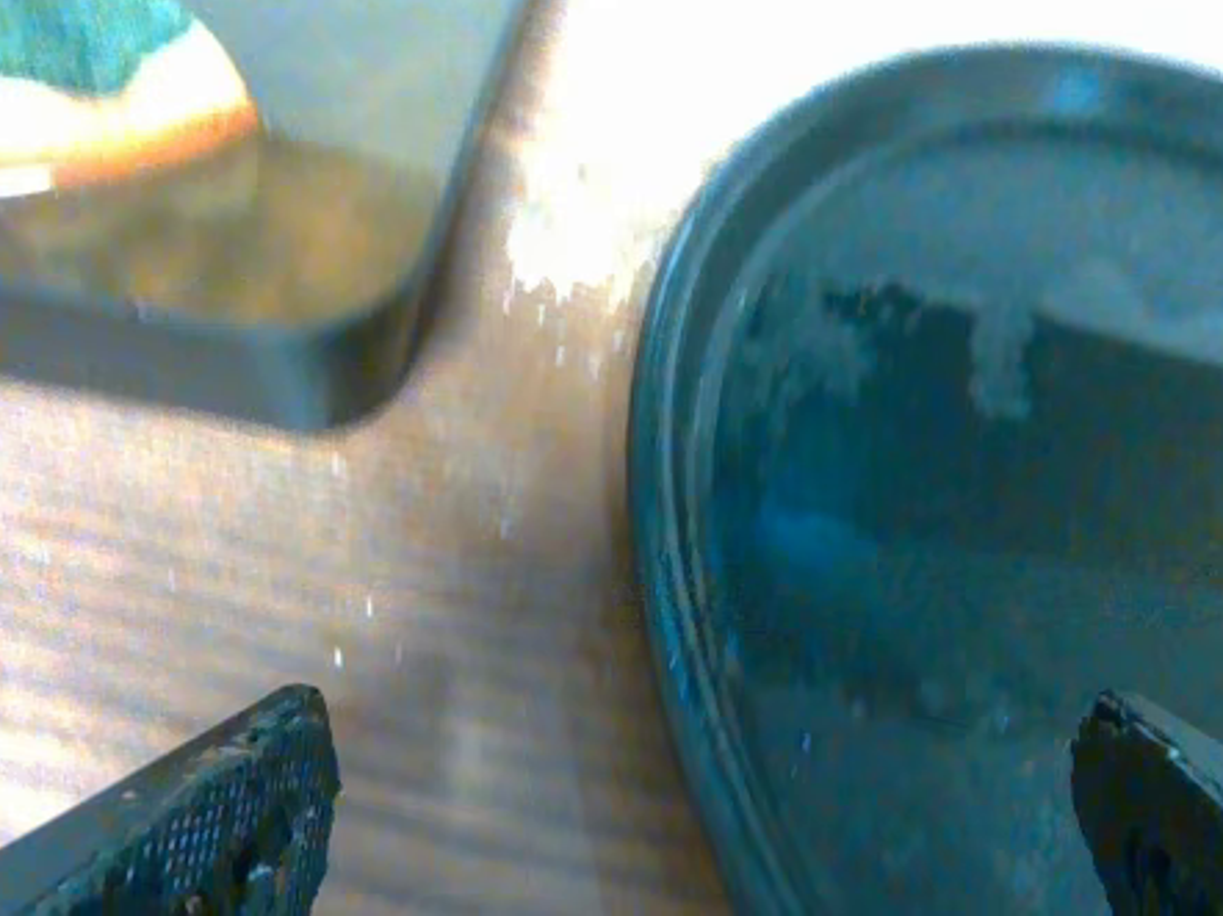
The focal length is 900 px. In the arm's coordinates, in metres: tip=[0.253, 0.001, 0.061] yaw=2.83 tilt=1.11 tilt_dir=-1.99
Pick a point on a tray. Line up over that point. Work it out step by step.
Tray: at (978, 585)
Spot straight below the gripper: (605, 859)
Offset right in the picture ≈ 0.076 m
Offset up in the picture ≈ 0.058 m
Picture right, in the arm's axes = (cos(yaw), sin(yaw)) = (cos(2.83), sin(2.83)) = (-0.952, 0.307)
Picture up, in the arm's axes = (-sin(yaw), cos(yaw)) = (-0.307, -0.952)
Move = offset right · picture right + offset up · picture up = 0.076 · (-0.952, 0.307) + 0.058 · (-0.307, -0.952) = (-0.090, -0.032) m
New position = tip + move = (0.253, 0.001) + (-0.090, -0.032) = (0.163, -0.031) m
Distance to move = √((-0.090)² + (-0.032)²) = 0.096 m
Lined up already (within 0.02 m)? 0.096 ≥ 0.02, so no
